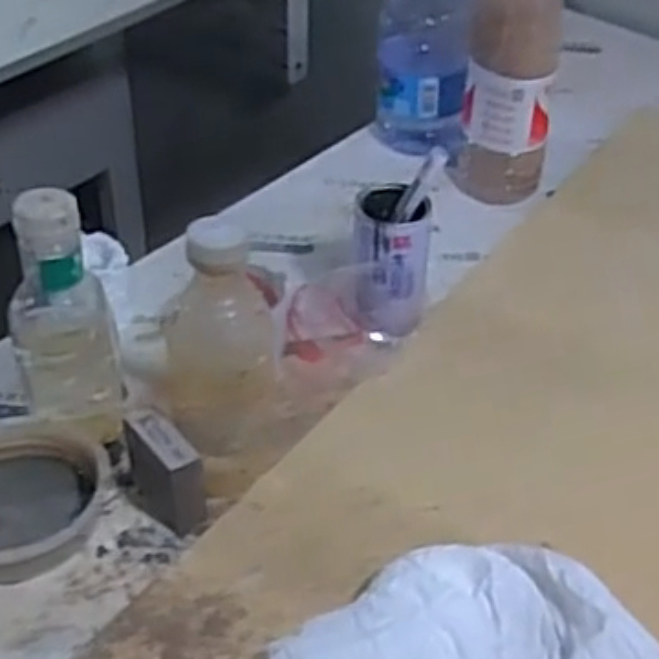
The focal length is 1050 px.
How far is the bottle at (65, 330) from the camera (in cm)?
74.4
